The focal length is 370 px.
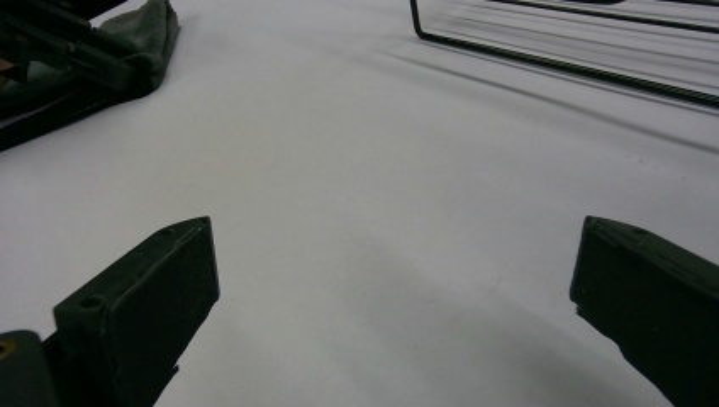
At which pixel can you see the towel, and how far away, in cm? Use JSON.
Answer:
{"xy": [156, 33], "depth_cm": 34.4}

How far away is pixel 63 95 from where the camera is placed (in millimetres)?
314

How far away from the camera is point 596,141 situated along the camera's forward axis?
165 mm

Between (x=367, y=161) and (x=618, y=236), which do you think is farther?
(x=367, y=161)

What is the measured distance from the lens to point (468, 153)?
0.179 meters

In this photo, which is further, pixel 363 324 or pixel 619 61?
pixel 619 61

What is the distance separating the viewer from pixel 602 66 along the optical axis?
195 mm

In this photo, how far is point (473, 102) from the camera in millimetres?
201

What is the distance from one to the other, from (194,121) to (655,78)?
0.903 ft

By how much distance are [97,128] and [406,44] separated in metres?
0.249

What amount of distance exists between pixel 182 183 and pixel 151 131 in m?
0.078

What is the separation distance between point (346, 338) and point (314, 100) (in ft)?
0.518

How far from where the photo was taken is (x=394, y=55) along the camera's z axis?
25.0cm

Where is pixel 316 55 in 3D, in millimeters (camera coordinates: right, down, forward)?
(-31, -113, 277)

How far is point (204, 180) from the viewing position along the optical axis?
0.707ft

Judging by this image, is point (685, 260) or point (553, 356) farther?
point (553, 356)

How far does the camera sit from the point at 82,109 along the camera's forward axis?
0.306 m

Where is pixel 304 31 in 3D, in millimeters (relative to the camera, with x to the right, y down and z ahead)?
(-45, -146, 308)
